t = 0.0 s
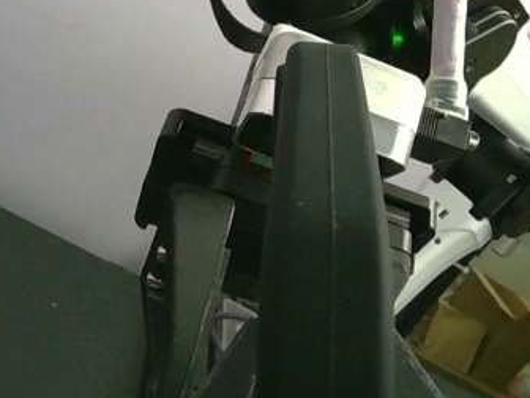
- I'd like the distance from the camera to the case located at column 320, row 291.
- About 0.065 m.
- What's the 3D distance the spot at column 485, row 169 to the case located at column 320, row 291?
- About 0.442 m apart.
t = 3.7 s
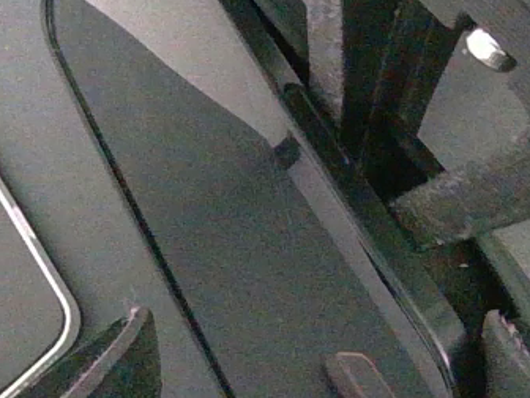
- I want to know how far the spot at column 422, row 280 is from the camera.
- The camera is 0.095 m from the spot at column 422, row 280.
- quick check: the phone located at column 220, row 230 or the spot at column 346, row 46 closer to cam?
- Closer: the spot at column 346, row 46
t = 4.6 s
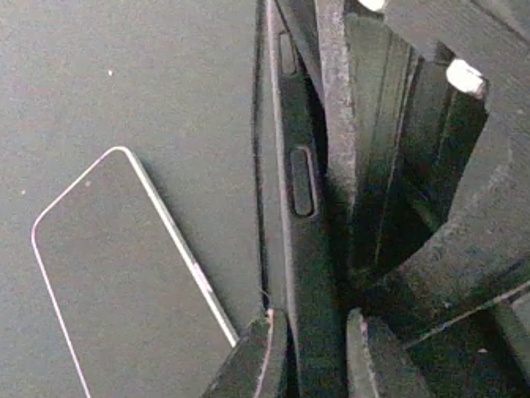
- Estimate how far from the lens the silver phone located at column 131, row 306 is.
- 0.290 m from the camera.
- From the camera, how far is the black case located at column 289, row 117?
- 0.119 m.
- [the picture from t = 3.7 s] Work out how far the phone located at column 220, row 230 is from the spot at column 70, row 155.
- approx 0.129 m
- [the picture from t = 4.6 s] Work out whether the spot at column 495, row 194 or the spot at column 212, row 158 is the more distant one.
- The spot at column 212, row 158 is further away.
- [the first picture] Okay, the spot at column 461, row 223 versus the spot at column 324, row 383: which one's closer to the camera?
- It's the spot at column 324, row 383.
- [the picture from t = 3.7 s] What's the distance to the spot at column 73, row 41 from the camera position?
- Approximately 0.177 m.
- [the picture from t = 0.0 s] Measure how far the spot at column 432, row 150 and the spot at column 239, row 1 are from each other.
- ~0.575 m
